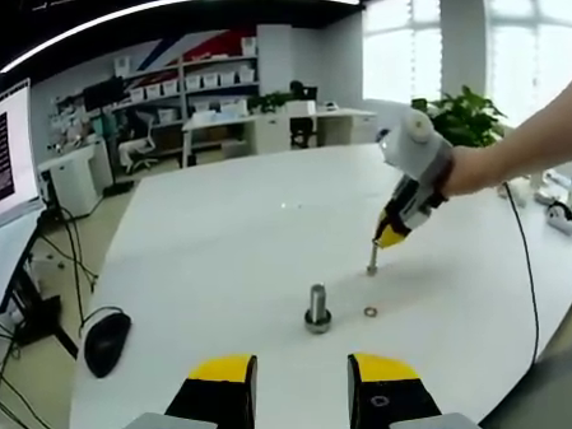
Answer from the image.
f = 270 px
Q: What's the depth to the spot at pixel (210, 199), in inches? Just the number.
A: 30
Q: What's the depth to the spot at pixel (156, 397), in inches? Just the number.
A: 9
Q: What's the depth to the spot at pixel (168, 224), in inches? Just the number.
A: 25
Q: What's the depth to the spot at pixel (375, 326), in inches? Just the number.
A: 13
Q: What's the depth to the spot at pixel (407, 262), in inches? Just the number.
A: 18
